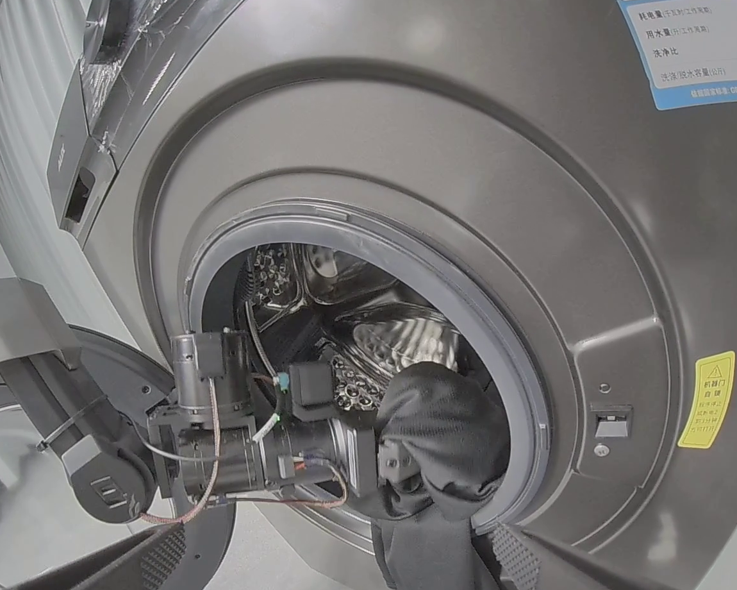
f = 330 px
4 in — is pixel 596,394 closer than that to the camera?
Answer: nope
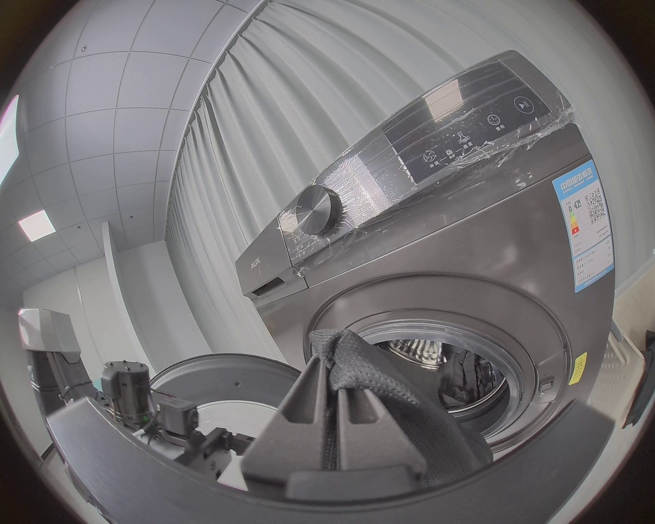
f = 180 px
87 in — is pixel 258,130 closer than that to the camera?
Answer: yep
